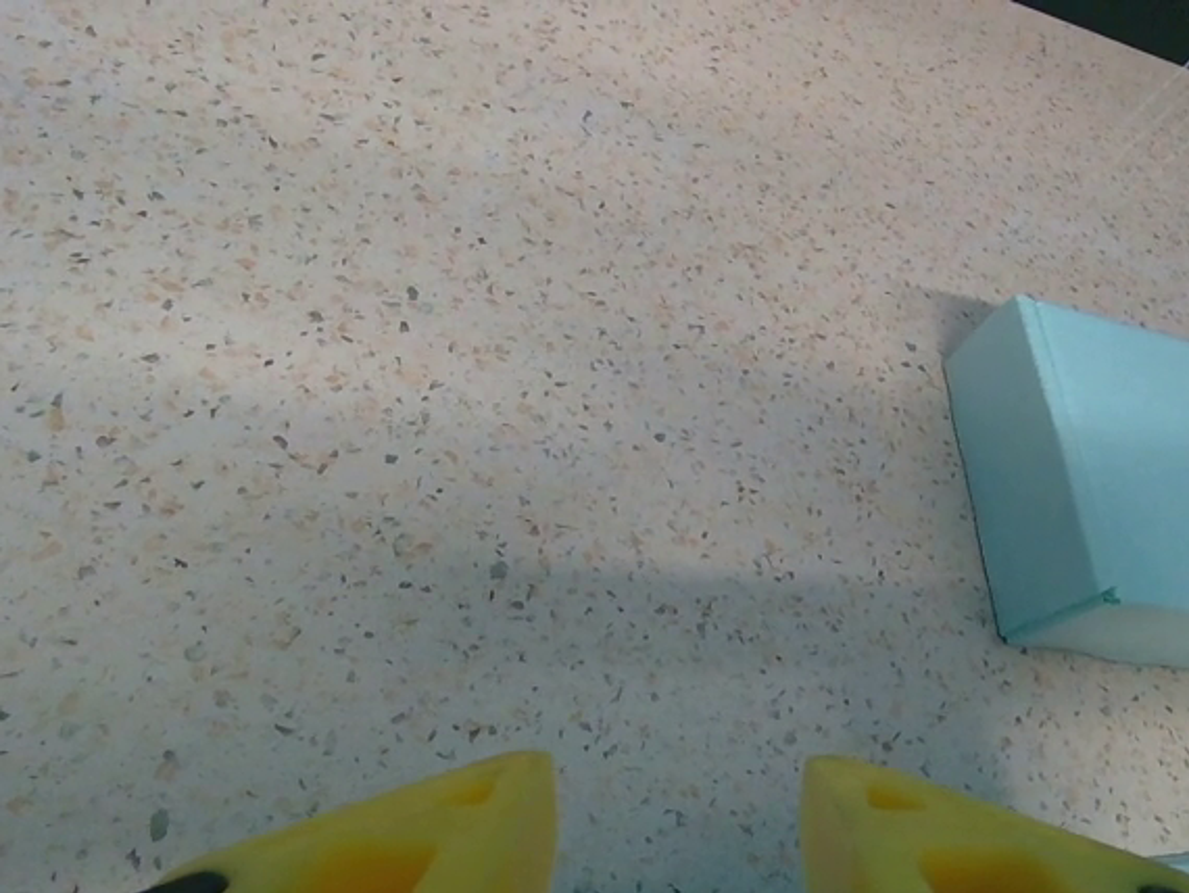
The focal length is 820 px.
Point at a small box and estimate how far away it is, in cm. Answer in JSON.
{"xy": [1152, 470], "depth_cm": 24.2}
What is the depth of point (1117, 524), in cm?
22.6
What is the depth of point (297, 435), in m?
0.197
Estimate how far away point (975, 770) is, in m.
0.224
